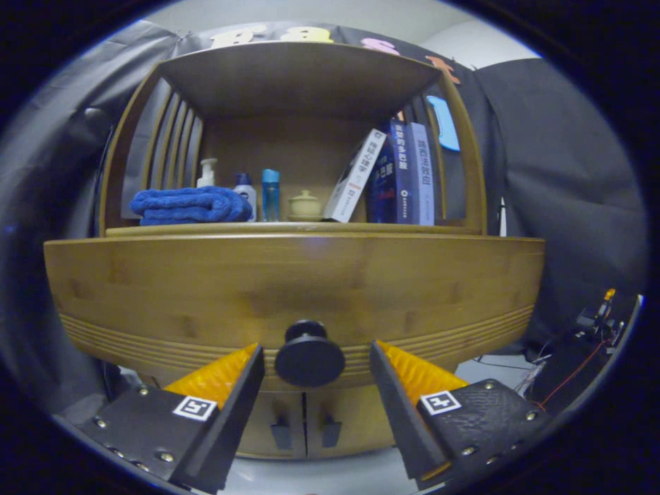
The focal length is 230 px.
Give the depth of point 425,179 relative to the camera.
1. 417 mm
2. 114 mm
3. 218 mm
1

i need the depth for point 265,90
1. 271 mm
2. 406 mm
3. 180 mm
2

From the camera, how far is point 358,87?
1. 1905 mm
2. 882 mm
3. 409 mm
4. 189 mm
3

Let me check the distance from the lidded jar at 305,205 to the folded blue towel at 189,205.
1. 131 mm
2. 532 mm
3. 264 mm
3

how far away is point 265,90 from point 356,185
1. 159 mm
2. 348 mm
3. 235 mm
2

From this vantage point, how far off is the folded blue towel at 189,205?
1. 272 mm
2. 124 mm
1

